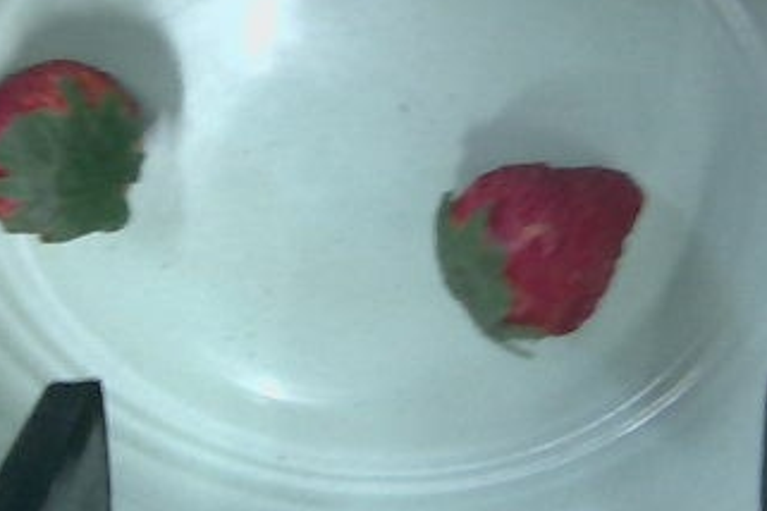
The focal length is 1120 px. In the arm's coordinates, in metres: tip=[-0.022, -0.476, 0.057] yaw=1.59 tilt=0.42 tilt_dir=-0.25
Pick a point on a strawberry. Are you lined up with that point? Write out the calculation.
Strawberry: at (529, 239)
Going straight down, the gripper lands at: (455, 168)
Gap right in the picture ≈ 0.014 m
Gap up in the picture ≈ -0.002 m
Picture right, in the arm's axes = (cos(yaw), sin(yaw)) = (cos(1.59), sin(1.59)) = (-0.019, 1.000)
Picture up, in the arm's axes = (-sin(yaw), cos(yaw)) = (-1.000, -0.019)
Move = gap right × picture right + gap up × picture up = 0.014 × (-0.019, 1.000) + (-0.002) × (-1.000, -0.019) = (0.002, 0.014) m
Goal = tip + move = (-0.022, -0.476) + (0.002, 0.014) = (-0.020, -0.462) m
Length of the move = √(0.002² + 0.014²) = 0.014 m
Lined up (within 0.02 m)? 0.014 < 0.02, so yes
